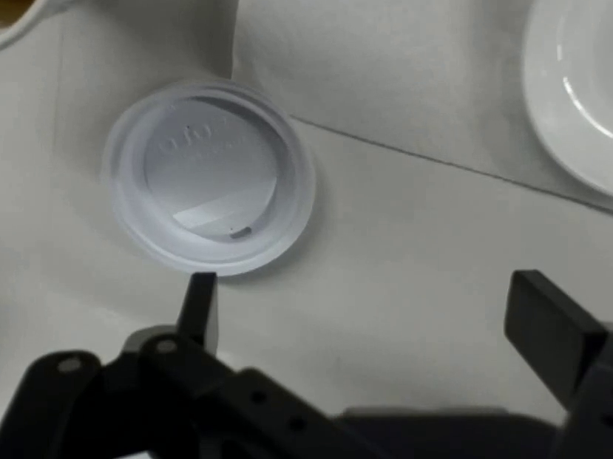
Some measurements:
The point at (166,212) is 0.0 cm above the table.
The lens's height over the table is 23.2 cm.
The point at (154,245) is 1.8 cm above the table.
